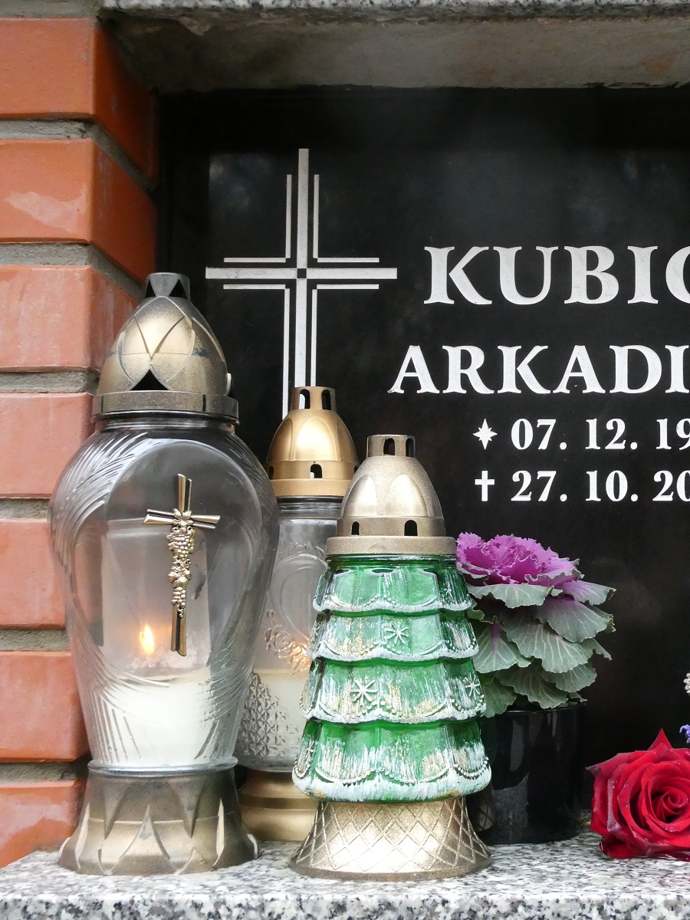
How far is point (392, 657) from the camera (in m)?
0.772
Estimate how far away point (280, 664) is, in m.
0.884
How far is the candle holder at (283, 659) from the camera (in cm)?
93.3
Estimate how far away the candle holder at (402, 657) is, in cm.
83.0
